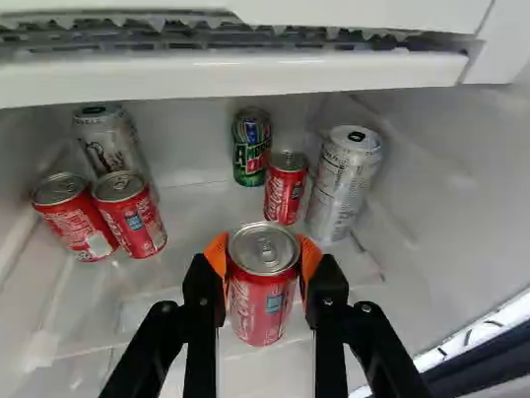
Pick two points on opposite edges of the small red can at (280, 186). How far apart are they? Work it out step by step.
Physical span ≈ 5.5 cm
Endpoints: (264, 183), (303, 190)
Apparent span = √((303 − 264)² + (190 − 183)²) = 40 px
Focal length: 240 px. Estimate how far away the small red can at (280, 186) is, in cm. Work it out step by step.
Depth = focal length × physical span ÷ apparent span = 240 × 5.5 ÷ 40 = 33.0 cm
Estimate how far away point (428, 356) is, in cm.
27.3
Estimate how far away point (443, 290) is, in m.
0.22
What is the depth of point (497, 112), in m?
0.16
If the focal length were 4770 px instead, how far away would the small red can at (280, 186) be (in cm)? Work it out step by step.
Depth = focal length × physical span ÷ apparent span = 4770 × 5.5 ÷ 40 = 655.9 cm
